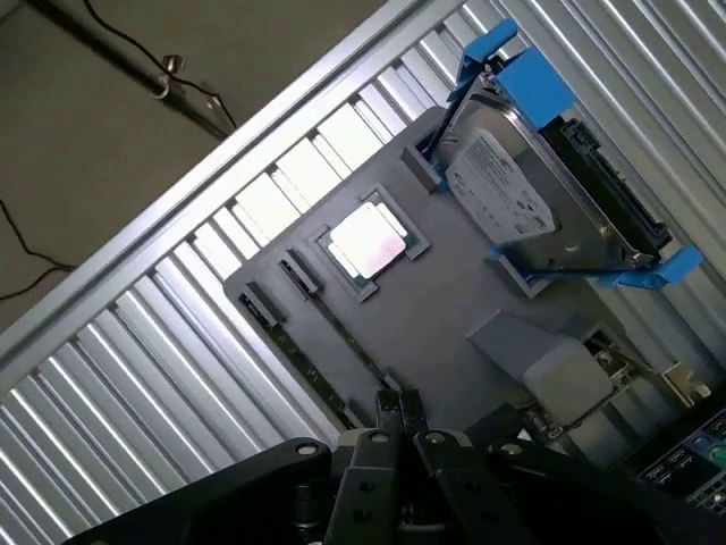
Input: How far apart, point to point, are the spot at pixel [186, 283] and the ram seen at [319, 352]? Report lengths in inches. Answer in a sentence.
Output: The distance separating the spot at pixel [186, 283] and the ram seen at [319, 352] is roughly 4.4 in.
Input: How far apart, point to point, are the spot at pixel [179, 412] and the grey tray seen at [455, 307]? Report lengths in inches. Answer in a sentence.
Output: The distance separating the spot at pixel [179, 412] and the grey tray seen at [455, 307] is roughly 8.7 in.
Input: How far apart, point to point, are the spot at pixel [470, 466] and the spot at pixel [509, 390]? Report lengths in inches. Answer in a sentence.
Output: The distance separating the spot at pixel [470, 466] and the spot at pixel [509, 390] is roughly 9.6 in.
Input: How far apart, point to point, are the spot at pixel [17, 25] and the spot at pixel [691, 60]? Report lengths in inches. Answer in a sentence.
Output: The distance separating the spot at pixel [17, 25] and the spot at pixel [691, 60] is roughly 60.3 in.
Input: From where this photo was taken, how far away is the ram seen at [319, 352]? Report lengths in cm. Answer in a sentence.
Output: Along the camera's viewing axis, the ram seen at [319, 352] is 32.5 cm out.
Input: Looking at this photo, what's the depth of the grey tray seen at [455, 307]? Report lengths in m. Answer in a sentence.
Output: The grey tray seen at [455, 307] lies at roughly 0.321 m from the camera.
